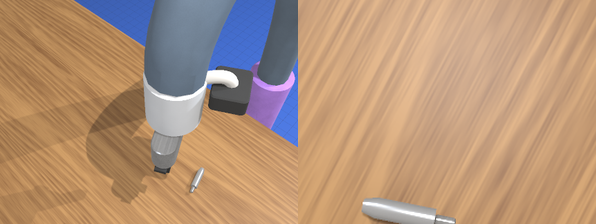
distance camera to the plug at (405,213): 23 cm
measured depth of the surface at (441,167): 24 cm
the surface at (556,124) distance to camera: 25 cm
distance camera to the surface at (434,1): 26 cm
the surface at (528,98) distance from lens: 25 cm
